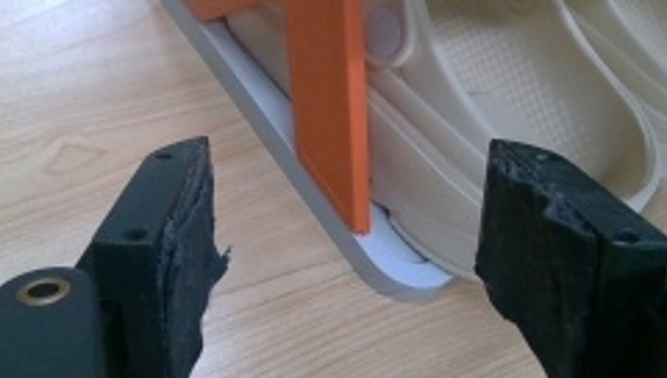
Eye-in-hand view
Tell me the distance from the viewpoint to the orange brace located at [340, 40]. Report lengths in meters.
The depth is 0.181 m.
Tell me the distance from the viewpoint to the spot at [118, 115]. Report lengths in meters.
The depth is 0.220 m.
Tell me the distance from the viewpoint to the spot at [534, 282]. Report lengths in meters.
The depth is 0.091 m.
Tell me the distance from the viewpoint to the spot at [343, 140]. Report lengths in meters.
The depth is 0.198 m.
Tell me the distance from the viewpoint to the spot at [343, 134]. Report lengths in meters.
The depth is 0.197 m.
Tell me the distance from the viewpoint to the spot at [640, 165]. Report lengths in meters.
The depth is 0.211 m.
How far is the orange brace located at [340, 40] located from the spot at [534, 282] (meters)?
roughly 0.111 m
